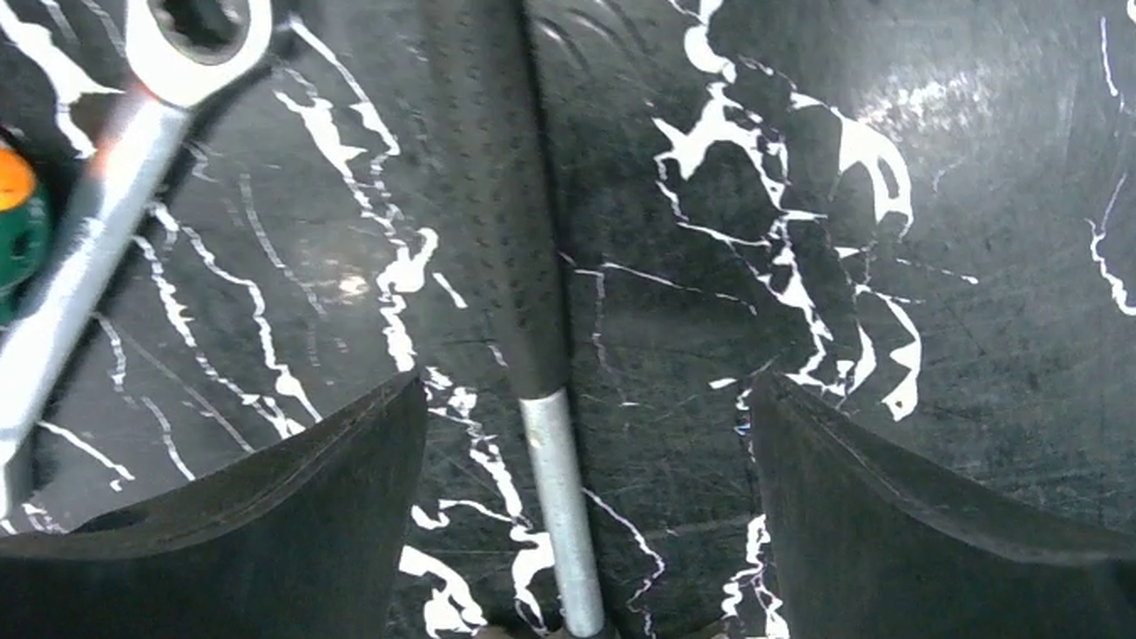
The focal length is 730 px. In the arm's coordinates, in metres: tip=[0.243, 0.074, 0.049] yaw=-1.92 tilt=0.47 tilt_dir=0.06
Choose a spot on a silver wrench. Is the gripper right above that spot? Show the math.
Silver wrench: pixel (204, 19)
Where the gripper would land: (616, 301)
Offset right in the image ≈ -0.096 m
Offset up in the image ≈ 0.066 m
Image right, in the arm's axes = (cos(yaw), sin(yaw)) = (cos(-1.92), sin(-1.92)) = (-0.342, -0.940)
Image up, in the arm's axes = (-sin(yaw), cos(yaw)) = (0.940, -0.342)
Move = offset right * image right + offset up * image up = -0.096 * (-0.342, -0.940) + 0.066 * (0.940, -0.342) = (0.095, 0.068) m
New position = tip + move = (0.243, 0.074) + (0.095, 0.068) = (0.338, 0.142) m
Length of the move = sqrt(0.095^2 + 0.068^2) = 0.117 m
Lined up (within 0.02 m)? 0.117 >= 0.02, so no
